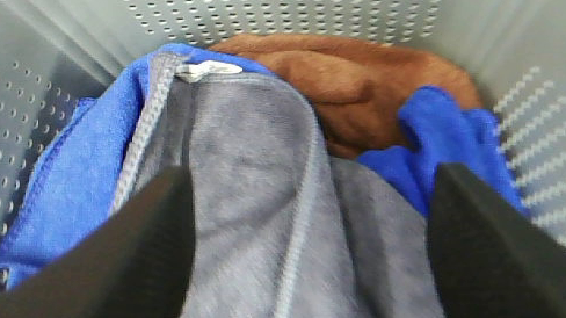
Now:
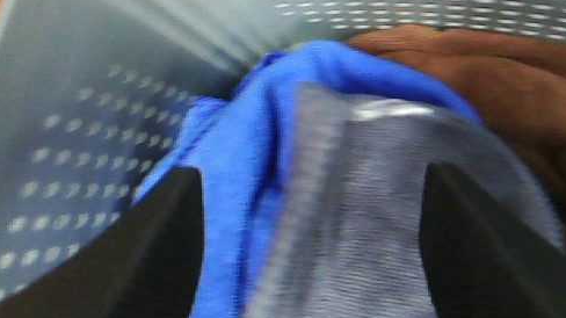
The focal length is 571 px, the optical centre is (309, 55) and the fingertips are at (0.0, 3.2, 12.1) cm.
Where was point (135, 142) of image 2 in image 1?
[32, 126]
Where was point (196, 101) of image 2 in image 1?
[79, 102]
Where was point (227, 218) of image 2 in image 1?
[104, 161]
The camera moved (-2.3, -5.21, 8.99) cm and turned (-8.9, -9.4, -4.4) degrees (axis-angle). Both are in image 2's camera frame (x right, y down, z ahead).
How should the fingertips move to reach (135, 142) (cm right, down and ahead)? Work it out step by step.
Match in image 1: (32, 126)
Lens distortion: small
With the camera's turn undone = (32, 126) rotated by (8.9, 9.4, 4.4) degrees = (140, 19)
Disparity in y = 19 - 142 = -123 px
Pixels from centre = 19 - 55 = -36 px
Depth = (focal length * move down - pixels from centre * move ahead) / disparity = (571 * (-5.21) - (-36) * 8.99) / (-123) = (-2974.91 - (-323.64)) / (-123) = -2651.27 / (-123) = 21.6 cm
Right of the camera = (x - centre x) * depth / focal length = (135 - 309) * 21.6 / 571 = -6.6 cm
Down from the camera = (y - centre y) * depth / focal length = (142 - 55) * 21.6 / 571 = 3.3 cm
From the fingertips = (right, down, depth) - fingertips = (-6.6, 3.3, 21.6) - (0.0, 3.2, 12.1) = (-6.6, 0.1, 9.5) cm
If I closed now, would that point be between the fingertips? no
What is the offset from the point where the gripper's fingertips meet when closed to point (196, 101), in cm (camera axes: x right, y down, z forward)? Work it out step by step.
Match in image 1: (79, 102)
Lens distortion: small
With the camera's turn undone = (79, 102) rotated by (8.9, 9.4, 4.4) degrees = (182, -1)
Disparity in y = -1 - 101 = -102 px
Pixels from centre = -1 - 55 = -56 px
Depth = (focal length * move down - pixels from centre * move ahead) / disparity = (571 * (-5.21) - (-56) * 8.99) / (-102) = (-2974.91 - (-503.44)) / (-102) = -2471.47 / (-102) = 24.2 cm
Right of the camera = (x - centre x) * depth / focal length = (196 - 309) * 24.2 / 571 = -4.8 cm
Down from the camera = (y - centre y) * depth / focal length = (101 - 55) * 24.2 / 571 = 1.9 cm
From the fingertips = (right, down, depth) - fingertips = (-4.8, 1.9, 24.2) - (0.0, 3.2, 12.1) = (-4.8, -1.3, 12.1) cm
If I closed now, would that point be between the fingertips? no
